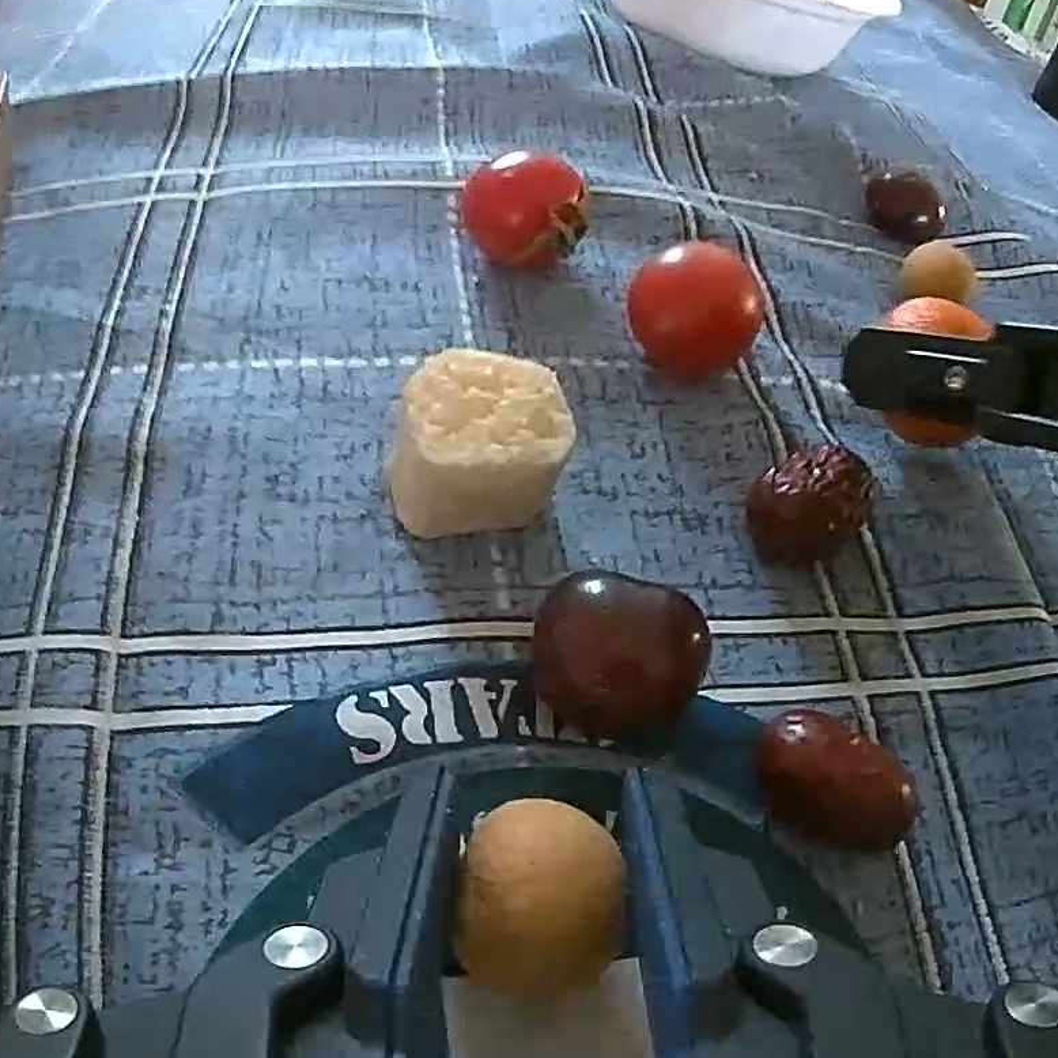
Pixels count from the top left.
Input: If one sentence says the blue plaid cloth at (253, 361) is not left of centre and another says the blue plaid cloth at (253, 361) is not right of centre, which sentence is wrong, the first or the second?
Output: the first
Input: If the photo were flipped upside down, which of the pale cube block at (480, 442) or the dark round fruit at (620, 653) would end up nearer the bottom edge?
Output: the pale cube block
